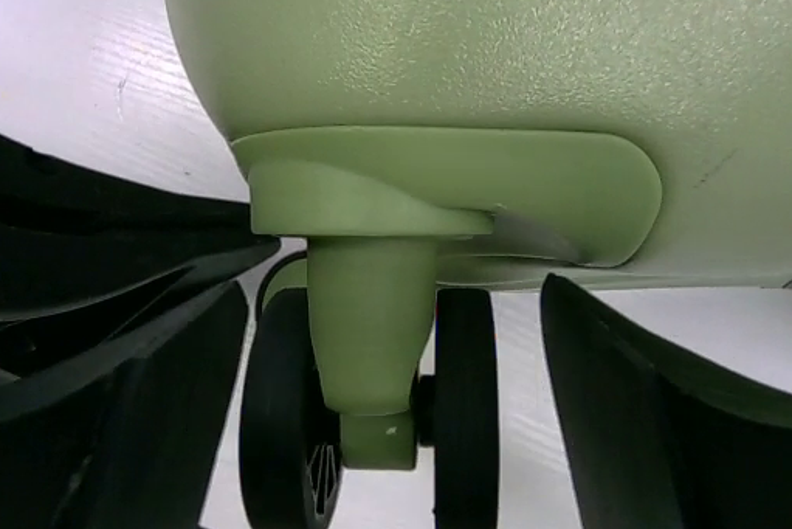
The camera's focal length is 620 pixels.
Along the viewing direction, how far away is the caster wheel near (289,430)? Answer in a sentence.
The depth is 0.110 m.
left/right distance from the fingertips to the caster wheel near (289,430)
Answer in a sentence.
It's 0.016 m to the left.
